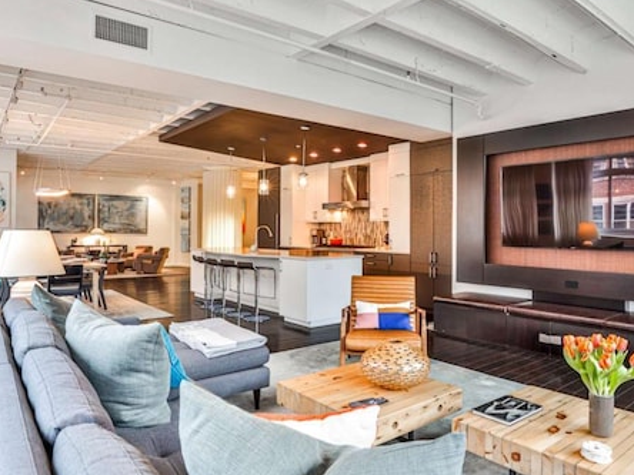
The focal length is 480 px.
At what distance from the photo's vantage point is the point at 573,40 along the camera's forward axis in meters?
4.77

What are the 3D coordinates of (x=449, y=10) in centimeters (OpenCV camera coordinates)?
(121, -207, 433)

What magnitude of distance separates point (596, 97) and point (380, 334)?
3633 millimetres

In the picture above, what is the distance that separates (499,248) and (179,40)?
14.7ft

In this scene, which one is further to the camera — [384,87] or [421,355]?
[384,87]

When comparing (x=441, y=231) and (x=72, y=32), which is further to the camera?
(x=441, y=231)

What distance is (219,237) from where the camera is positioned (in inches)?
459

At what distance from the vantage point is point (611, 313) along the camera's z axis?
487 cm

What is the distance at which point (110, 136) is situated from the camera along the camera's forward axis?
8.90 m

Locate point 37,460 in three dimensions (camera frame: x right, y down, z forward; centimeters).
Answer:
(-60, 48, 105)

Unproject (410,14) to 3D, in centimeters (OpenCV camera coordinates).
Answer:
(81, -192, 411)

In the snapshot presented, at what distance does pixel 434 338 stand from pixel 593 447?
12.3 feet

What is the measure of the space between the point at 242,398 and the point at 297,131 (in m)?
4.52

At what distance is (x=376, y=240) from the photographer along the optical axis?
920 centimetres

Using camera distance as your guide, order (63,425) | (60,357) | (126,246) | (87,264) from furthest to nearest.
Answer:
(126,246)
(87,264)
(60,357)
(63,425)

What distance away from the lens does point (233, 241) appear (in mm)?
11636

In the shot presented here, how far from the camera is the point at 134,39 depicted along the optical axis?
400 centimetres

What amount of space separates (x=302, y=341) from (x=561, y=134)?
383 cm

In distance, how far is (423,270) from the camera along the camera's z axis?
7.20 m

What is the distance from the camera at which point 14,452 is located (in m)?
1.05

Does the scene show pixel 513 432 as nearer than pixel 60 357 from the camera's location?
No

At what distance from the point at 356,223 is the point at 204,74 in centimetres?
562

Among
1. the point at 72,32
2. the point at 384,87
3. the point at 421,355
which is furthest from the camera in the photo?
the point at 384,87
